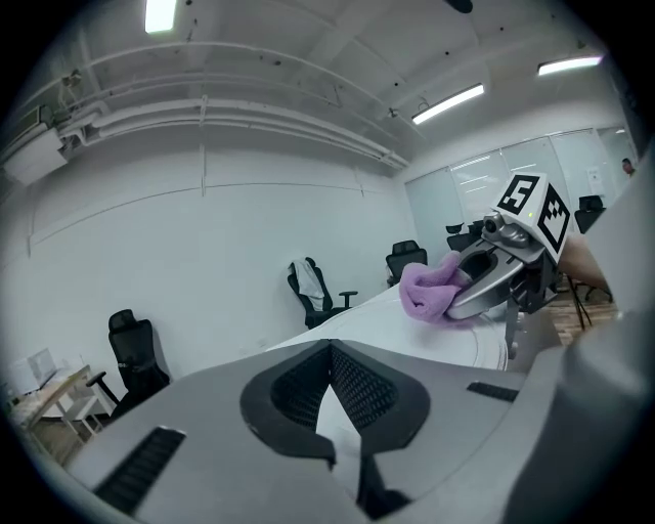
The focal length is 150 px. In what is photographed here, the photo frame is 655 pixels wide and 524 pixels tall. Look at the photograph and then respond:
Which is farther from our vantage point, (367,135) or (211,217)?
(367,135)

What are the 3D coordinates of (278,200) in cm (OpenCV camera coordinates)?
(-59.4, -79.1, 177.6)

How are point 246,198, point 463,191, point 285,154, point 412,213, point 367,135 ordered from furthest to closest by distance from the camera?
point 412,213
point 367,135
point 463,191
point 285,154
point 246,198

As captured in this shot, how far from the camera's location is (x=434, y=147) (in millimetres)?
2384

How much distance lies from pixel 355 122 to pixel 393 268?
2784 mm

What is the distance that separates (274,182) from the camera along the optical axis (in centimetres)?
175.7

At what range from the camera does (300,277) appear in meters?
1.66

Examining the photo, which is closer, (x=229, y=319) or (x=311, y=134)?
(x=229, y=319)

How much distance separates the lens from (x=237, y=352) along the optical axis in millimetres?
1412

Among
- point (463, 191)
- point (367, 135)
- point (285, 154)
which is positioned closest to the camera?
point (285, 154)

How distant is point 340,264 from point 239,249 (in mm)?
1332

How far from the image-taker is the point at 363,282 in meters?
2.47

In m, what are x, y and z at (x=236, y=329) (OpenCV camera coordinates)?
(-0.956, 0.688, 1.437)

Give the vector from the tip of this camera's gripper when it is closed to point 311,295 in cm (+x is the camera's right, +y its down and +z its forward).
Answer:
(-18.0, 29.1, 157.6)

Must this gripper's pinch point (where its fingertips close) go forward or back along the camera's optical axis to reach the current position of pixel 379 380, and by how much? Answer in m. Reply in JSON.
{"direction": "back", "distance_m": 0.039}

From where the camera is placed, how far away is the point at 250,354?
4.863 feet

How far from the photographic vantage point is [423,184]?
2835 millimetres

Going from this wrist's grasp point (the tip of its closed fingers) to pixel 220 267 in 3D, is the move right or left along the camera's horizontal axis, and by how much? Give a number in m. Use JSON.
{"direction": "left", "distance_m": 1.092}

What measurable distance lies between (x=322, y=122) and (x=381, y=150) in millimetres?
1305

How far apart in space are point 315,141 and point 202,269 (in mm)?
2495

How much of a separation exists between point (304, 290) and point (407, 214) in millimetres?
3056

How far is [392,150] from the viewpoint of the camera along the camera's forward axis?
236.6 centimetres

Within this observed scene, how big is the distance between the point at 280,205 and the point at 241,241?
2.139 ft

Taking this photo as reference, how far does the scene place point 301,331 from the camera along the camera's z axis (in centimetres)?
183.4

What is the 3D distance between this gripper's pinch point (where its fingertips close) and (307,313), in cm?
151.8

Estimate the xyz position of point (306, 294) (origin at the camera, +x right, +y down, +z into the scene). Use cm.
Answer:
(-22.4, 32.5, 164.4)

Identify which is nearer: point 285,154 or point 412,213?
point 285,154
